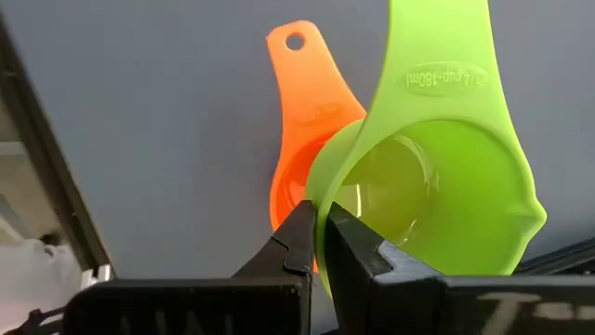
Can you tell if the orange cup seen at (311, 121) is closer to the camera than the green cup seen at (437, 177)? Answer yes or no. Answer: no
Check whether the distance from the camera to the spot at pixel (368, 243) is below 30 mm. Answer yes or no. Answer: no
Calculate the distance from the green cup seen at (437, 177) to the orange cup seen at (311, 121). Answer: 8.2 cm
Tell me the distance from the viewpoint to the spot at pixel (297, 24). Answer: 18.4 cm
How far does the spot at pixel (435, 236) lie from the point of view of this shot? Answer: 13.0 cm
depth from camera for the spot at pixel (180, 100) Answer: 19.0 cm
